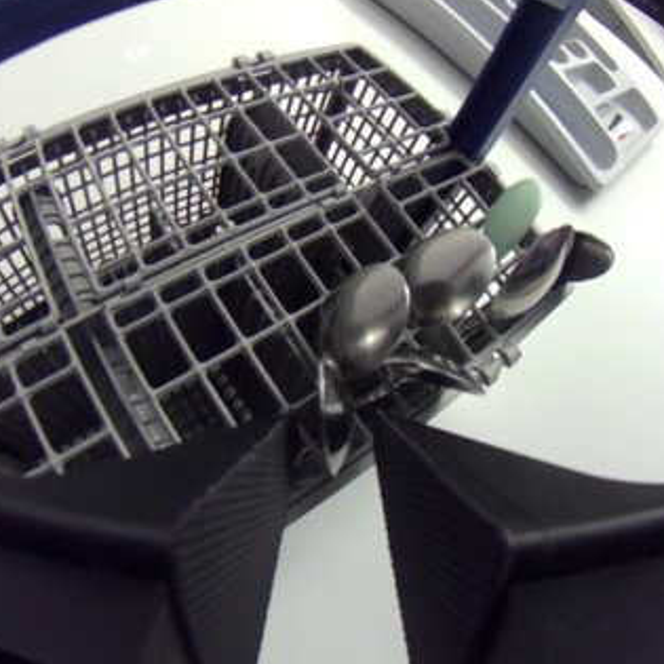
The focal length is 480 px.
Is the spoon at [365, 319] broader than 5 cm? Return a boolean. false
How must the spoon at [365, 319] translate in the camera frame (left/right, up/down, forward/back) to arrive where the pale green utensil at [519, 207] is? Answer in cm. Roughly is fine. right by 5; up by 4; forward by 3
